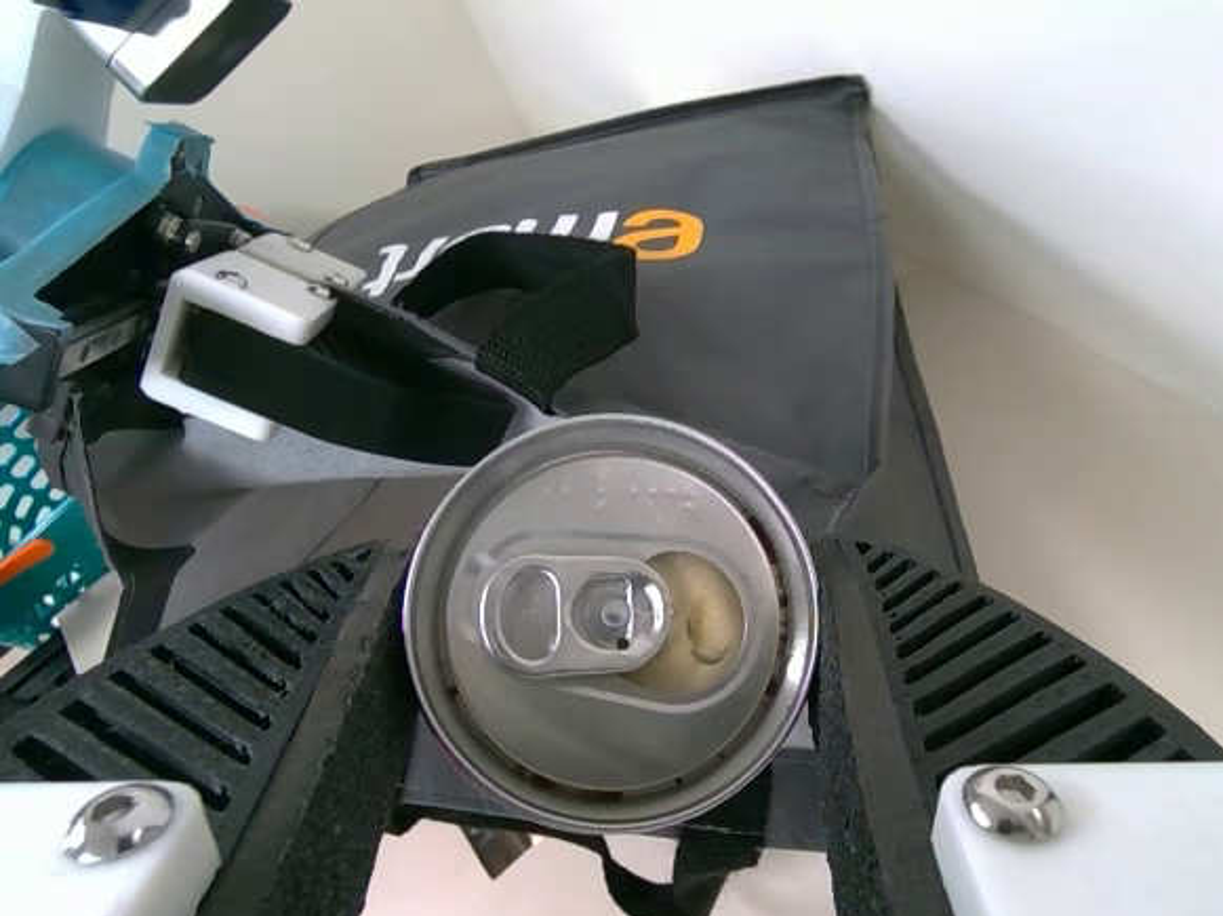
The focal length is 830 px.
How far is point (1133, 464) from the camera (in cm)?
43.2
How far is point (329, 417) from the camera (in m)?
0.23
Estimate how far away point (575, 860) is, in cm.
41.3
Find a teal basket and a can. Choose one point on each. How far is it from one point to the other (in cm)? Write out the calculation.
Teal basket: at (72, 569), depth ≈ 58.1 cm
Can: at (611, 609), depth ≈ 10.6 cm
Gap across the image ≈ 42.1 cm
Depth gap = 58.1 − 10.6 = 47.5 cm
Straight-line distance = √(gap across the image² + depth gap²) = √(42.1² + 47.5²) = 63.5 cm
